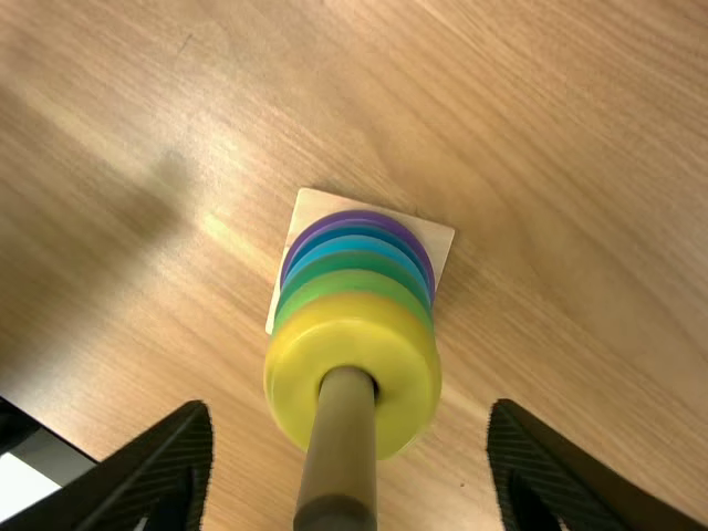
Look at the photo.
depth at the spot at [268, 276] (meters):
0.252
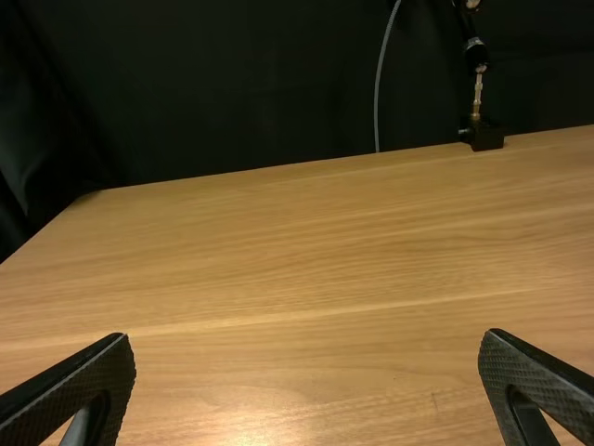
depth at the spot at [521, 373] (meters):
0.067
